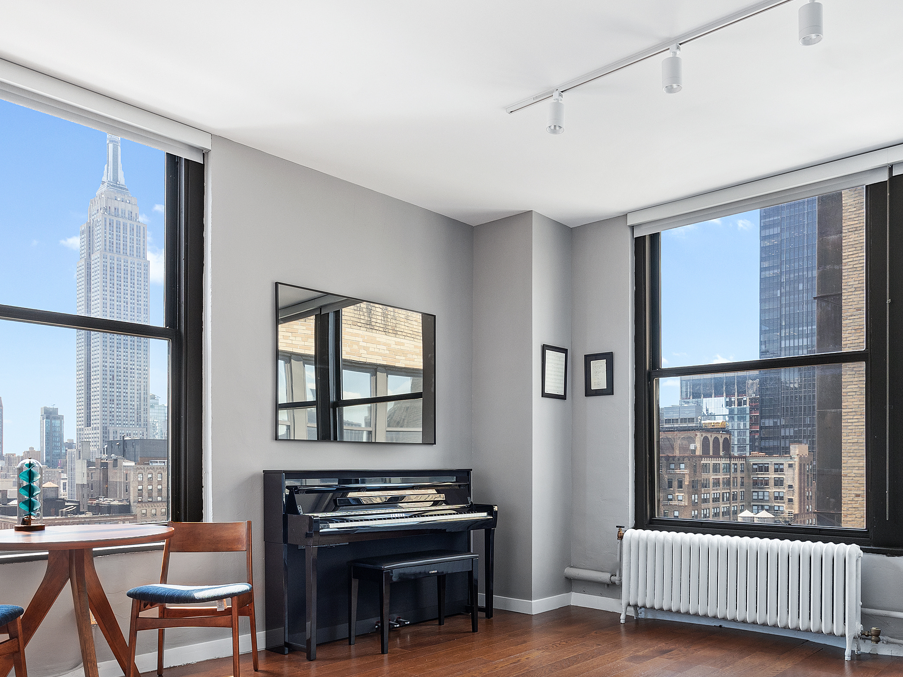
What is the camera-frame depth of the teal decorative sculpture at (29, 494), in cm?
354.3
